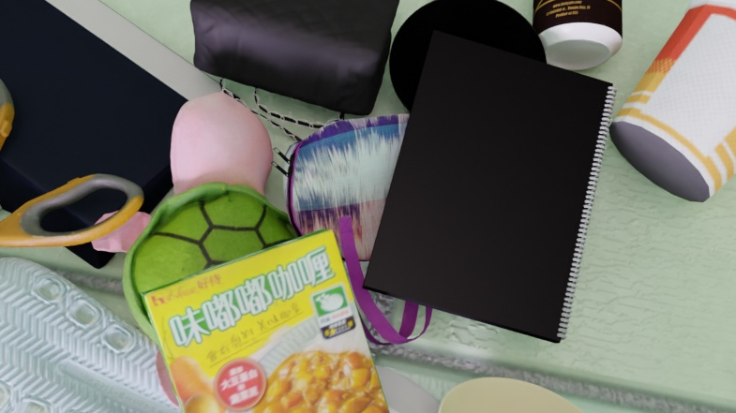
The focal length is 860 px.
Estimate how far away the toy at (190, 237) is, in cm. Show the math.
Edge pixels: (96, 249), (263, 123)
Physical span ~ 15.4 cm
Span in pixels = sqrt((263 - 96)**2 + (249 - 123)**2) = 209 px
Distance = focal length * physical span / span in pixels = 860 * 15.4 / 209 = 63.4 cm
